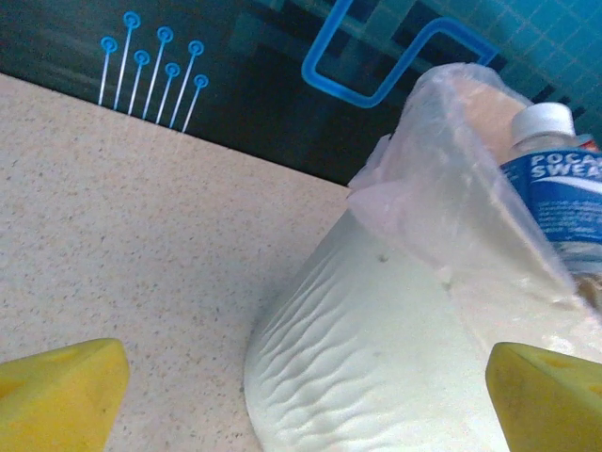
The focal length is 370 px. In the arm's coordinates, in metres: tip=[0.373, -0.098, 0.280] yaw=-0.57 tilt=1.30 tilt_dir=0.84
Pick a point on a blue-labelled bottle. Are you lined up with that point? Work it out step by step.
Blue-labelled bottle: at (560, 188)
Going straight down, the gripper lands: below the picture
Gap right in the picture ≈ 0.110 m
Gap up in the picture ≈ 0.090 m
Picture right, in the arm's axes = (cos(yaw), sin(yaw)) = (cos(-0.57), sin(-0.57)) = (0.842, -0.540)
Picture up, in the arm's axes = (-sin(yaw), cos(yaw)) = (0.540, 0.842)
Move = gap right × picture right + gap up × picture up = 0.110 × (0.842, -0.540) + 0.090 × (0.540, 0.842) = (0.141, 0.016) m
New position = tip + move = (0.373, -0.098) + (0.141, 0.016) = (0.514, -0.082) m
Distance to move = √(0.141² + 0.016²) = 0.142 m
Lined up (within 0.02 m)? 0.142 ≥ 0.02, so no
